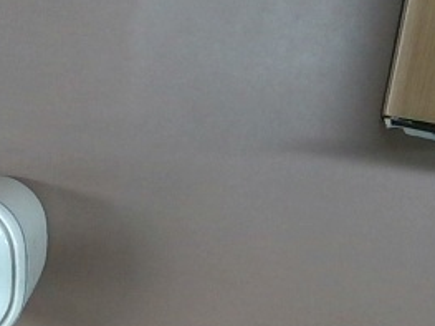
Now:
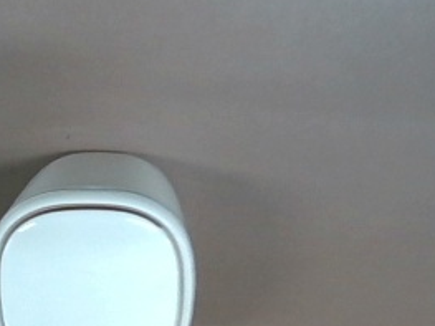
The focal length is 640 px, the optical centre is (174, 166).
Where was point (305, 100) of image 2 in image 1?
[152, 137]
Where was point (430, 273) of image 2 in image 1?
[269, 291]
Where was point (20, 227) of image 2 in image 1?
out of view
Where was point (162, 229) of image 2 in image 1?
out of view
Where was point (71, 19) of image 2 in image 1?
out of view
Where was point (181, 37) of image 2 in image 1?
[51, 83]
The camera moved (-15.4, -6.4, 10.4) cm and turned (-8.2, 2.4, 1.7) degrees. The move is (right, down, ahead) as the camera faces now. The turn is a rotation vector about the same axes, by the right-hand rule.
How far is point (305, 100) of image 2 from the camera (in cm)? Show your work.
Same point in image 1: (152, 137)
Lens distortion: small
Corrected for the turn = (152, 137) rotated by (8.2, -2.4, -1.7) degrees = (122, 45)
Disparity in x = 122 - 305 = -183 px
Pixels from centre = 122 - 174 = -52 px
Depth = (focal length * move right - pixels from centre * move ahead) / disparity = (640 * (-15.4) - (-52) * 10.4) / (-183) = (-9856 - (-540.8)) / (-183) = -9315.2 / (-183) = 50.9 cm
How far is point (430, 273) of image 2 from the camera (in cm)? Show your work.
Same point in image 1: (269, 291)
Lens distortion: small
Corrected for the turn = (269, 291) rotated by (8.2, -2.4, -1.7) degrees = (243, 195)
Disparity in x = 243 - 430 = -187 px
Pixels from centre = 243 - 174 = 69 px
Depth = (focal length * move right - pixels from centre * move ahead) / disparity = (640 * (-15.4) - 69 * 10.4) / (-187) = (-9856 - 717.6) / (-187) = -10573.6 / (-187) = 56.5 cm
